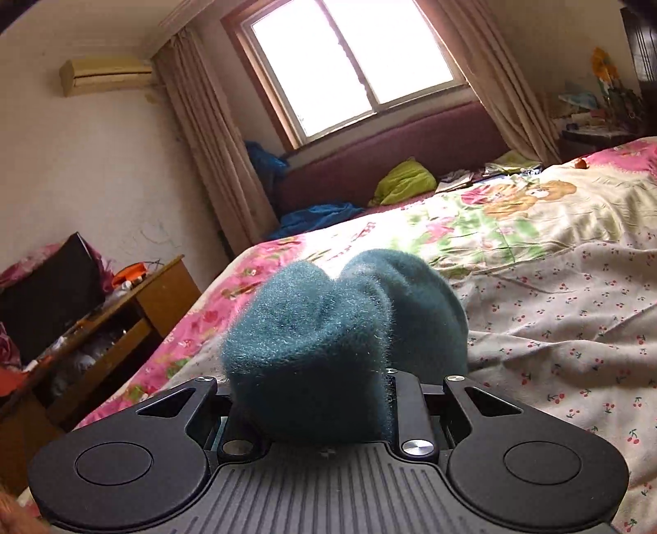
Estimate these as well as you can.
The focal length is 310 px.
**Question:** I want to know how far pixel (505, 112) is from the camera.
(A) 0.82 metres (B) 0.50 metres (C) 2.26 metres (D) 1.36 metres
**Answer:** D

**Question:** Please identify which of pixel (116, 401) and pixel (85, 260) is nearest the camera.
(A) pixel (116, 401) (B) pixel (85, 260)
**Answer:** A

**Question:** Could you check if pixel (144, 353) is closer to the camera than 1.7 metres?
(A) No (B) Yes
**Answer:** B

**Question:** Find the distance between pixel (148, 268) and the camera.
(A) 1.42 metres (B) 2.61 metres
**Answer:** A

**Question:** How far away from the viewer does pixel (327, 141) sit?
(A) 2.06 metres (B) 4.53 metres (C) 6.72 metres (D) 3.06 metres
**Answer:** A

